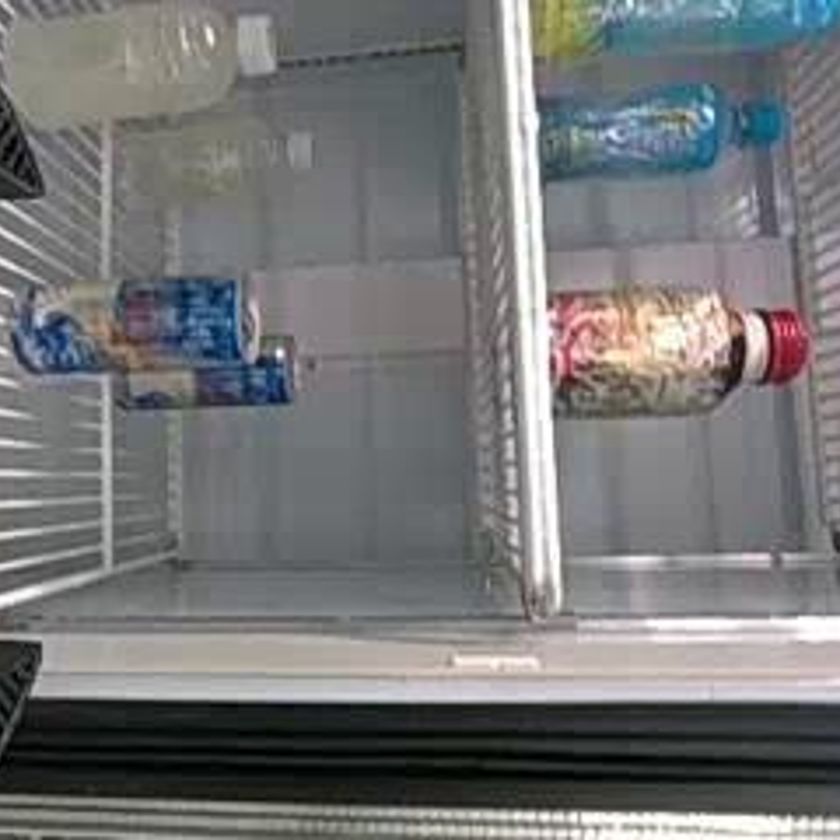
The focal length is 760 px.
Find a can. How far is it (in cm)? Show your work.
Position in the image: (243, 386)
Edges: (122, 381), (300, 369)
Size in pixels = √((300 - 122)² + (381 - 369)²) = 178 px
Actual size ≈ 13.0 cm
Distance = focal length · actual size / size in pixels = 760 · 13.0 / 178 = 55.5 cm
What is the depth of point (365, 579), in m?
0.57
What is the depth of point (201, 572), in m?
0.65
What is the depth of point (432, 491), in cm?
69.6
